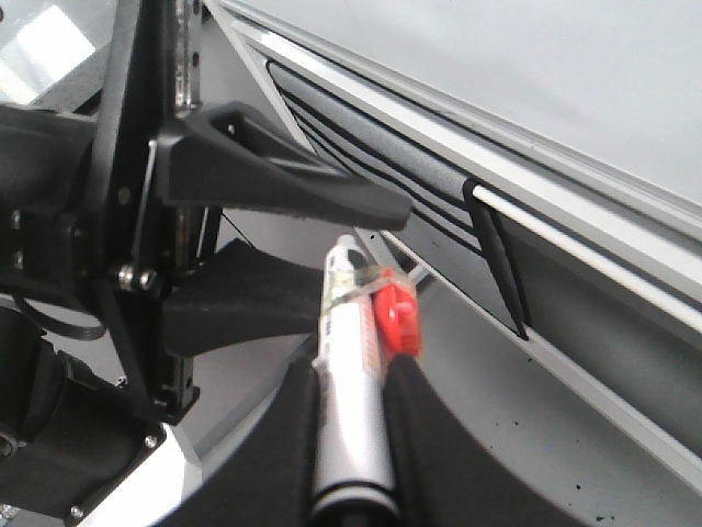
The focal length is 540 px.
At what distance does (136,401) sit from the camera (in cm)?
20.7

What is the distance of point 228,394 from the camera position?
3.913ft

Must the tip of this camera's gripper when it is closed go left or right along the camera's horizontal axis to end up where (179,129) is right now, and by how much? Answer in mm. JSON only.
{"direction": "left", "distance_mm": 51}

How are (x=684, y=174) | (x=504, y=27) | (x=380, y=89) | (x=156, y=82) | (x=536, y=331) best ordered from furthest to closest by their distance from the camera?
(x=536, y=331), (x=380, y=89), (x=504, y=27), (x=684, y=174), (x=156, y=82)

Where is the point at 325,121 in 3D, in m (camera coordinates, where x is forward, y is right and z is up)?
(0.660, -0.037, 0.160)

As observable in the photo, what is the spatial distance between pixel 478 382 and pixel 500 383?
0.045m

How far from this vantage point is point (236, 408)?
123.3 centimetres

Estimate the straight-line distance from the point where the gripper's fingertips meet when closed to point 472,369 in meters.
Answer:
1.053

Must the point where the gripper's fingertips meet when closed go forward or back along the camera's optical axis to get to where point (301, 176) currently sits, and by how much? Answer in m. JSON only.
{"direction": "forward", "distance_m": 0.047}

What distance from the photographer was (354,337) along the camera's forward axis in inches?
4.83

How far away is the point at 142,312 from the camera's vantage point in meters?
0.186

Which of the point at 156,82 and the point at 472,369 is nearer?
the point at 156,82

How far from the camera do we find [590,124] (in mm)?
264

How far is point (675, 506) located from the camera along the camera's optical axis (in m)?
0.841

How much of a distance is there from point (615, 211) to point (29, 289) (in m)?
0.291

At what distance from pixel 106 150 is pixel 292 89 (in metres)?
0.564

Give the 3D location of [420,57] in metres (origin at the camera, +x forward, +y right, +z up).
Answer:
(0.355, 0.043, 0.127)

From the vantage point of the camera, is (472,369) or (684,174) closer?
(684,174)

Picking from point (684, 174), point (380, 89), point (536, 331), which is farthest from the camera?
point (536, 331)

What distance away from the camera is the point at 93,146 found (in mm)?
159

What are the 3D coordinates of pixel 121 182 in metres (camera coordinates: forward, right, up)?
(0.163, -0.071, 0.021)

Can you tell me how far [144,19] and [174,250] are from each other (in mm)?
74

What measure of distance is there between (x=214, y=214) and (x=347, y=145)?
458mm

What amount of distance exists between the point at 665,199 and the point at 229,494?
0.253m

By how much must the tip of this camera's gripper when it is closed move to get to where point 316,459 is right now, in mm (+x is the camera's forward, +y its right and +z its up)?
(-31, -7, -1)

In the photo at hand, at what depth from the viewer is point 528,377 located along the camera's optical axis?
3.474ft

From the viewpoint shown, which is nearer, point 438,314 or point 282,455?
point 282,455
